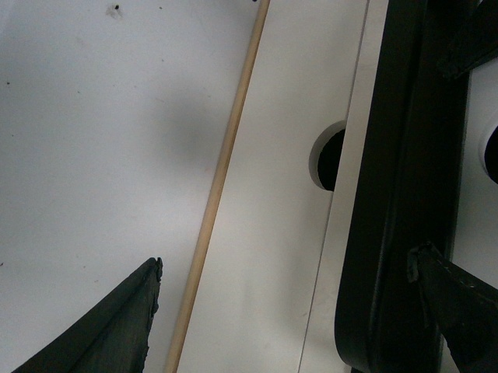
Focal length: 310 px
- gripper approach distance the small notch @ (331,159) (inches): 3
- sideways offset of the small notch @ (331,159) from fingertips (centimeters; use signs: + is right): +4
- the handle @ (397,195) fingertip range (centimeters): 4
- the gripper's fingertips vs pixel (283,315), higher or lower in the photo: higher
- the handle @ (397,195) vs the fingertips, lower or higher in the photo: higher
